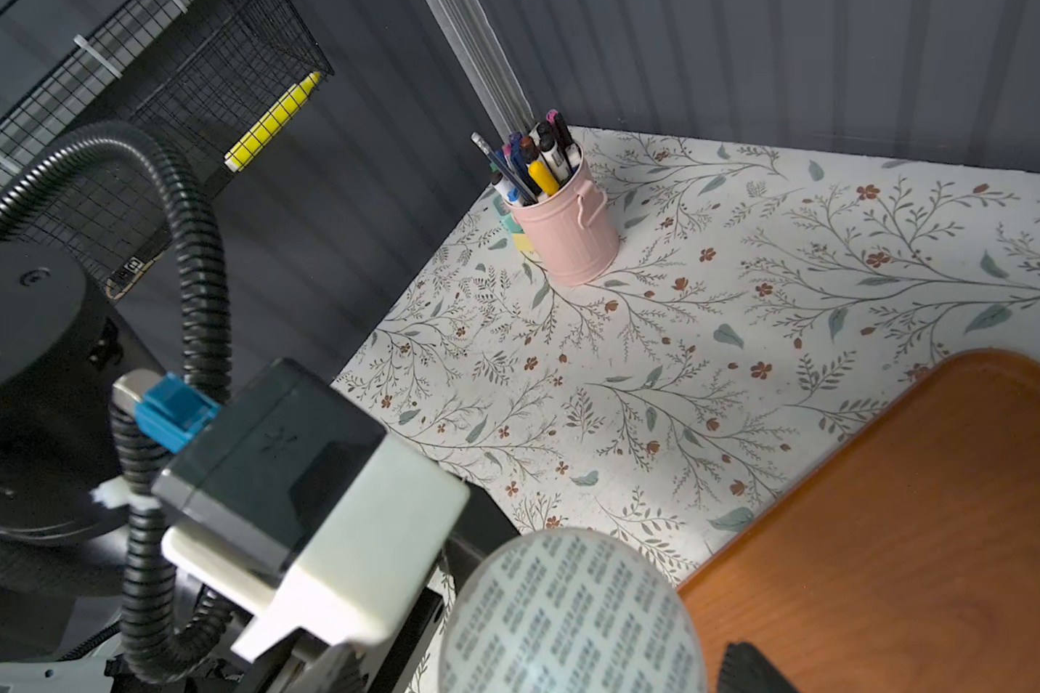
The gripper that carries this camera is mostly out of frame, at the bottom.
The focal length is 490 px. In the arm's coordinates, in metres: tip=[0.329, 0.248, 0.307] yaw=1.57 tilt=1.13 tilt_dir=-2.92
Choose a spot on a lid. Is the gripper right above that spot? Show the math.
Lid: pixel (573, 683)
Going straight down, the gripper lands at: (560, 676)
Error right in the picture ≈ 0.002 m
Error up in the picture ≈ -0.001 m
Picture right, in the arm's axes = (cos(yaw), sin(yaw)) = (cos(1.57), sin(1.57)) = (0.001, 1.000)
Picture up, in the arm's axes = (-sin(yaw), cos(yaw)) = (-1.000, 0.001)
Move = error right × picture right + error up × picture up = 0.002 × (0.001, 1.000) + (-0.001) × (-1.000, 0.001) = (0.001, 0.002) m
New position = tip + move = (0.329, 0.248) + (0.001, 0.002) = (0.330, 0.250) m
Length of the move = √(0.001² + 0.002²) = 0.002 m
Lined up (within 0.02 m)? 0.002 < 0.02, so yes
